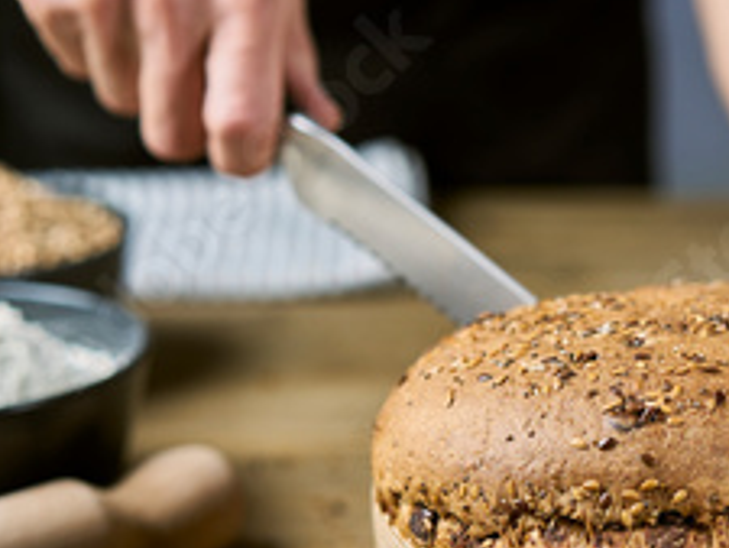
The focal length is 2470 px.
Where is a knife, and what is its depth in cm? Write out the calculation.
Location: (393, 225)
Edge pixels: (283, 137), (503, 309)
Size in pixels = sqrt((503 - 283)^2 + (309 - 137)^2) = 279 px
Real size ≈ 8.4 cm
Depth = focal length * real size / size in pixels = 2470 * 8.4 / 279 = 74.4 cm
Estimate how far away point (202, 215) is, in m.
1.100
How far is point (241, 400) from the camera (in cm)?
91.9
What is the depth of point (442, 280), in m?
0.742
